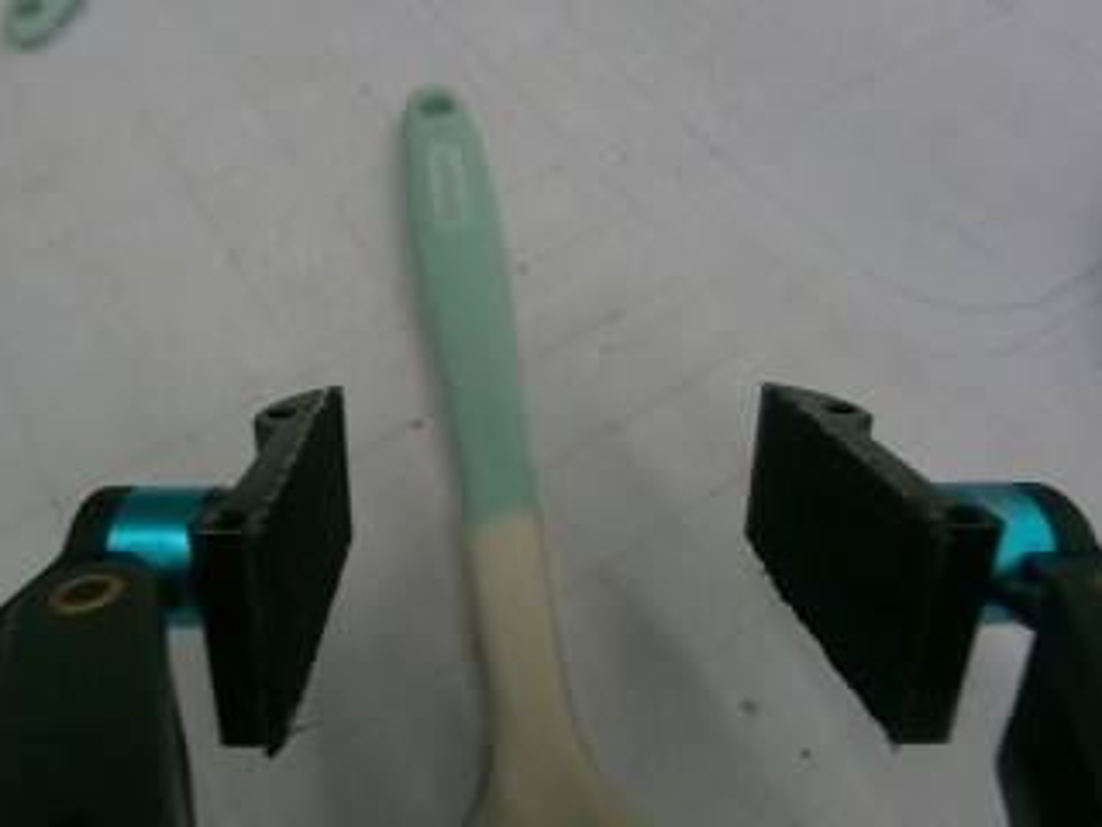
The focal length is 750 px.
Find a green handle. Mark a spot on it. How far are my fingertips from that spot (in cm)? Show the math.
Where the fingertips would meet: at (535, 455), depth ≈ 11.2 cm
Green handle: at (445, 180), depth ≈ 16.1 cm
Forward = object depth − fingertip depth = 16.1 − 11.2 = 4.9 cm
Right of the fingertips ≈ -1.5 cm
Down from the fingertips ≈ -5.6 cm
Straight-line distance = √(forward² + right² + down²) = √(4.9² + (-1.5)² + (-5.6)²) = 7.6 cm
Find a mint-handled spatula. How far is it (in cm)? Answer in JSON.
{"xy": [549, 790], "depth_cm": 10.3}
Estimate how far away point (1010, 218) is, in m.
0.156
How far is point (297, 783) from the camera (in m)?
0.103
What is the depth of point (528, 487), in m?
0.126
